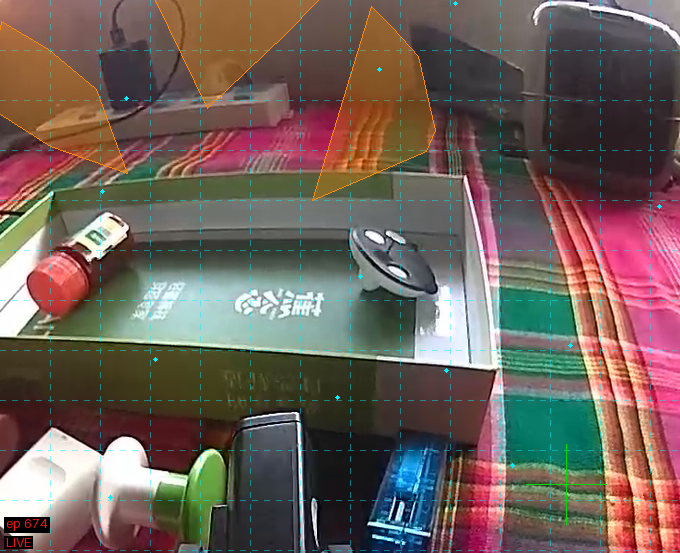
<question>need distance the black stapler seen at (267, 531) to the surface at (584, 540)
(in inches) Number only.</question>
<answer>4.3</answer>
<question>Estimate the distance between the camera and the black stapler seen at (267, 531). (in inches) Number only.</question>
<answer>4.0</answer>
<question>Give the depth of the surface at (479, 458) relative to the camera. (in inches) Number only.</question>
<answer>7.1</answer>
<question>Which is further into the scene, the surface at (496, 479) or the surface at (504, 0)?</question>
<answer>surface at (504, 0)</answer>
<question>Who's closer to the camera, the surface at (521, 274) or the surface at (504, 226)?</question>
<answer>surface at (521, 274)</answer>
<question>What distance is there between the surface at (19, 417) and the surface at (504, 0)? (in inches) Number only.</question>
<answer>21.3</answer>
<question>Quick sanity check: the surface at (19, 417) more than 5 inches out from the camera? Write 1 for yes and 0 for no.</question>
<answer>1</answer>
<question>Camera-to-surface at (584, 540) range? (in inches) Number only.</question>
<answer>6.0</answer>
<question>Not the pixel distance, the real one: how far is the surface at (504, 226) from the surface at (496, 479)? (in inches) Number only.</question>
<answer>7.3</answer>
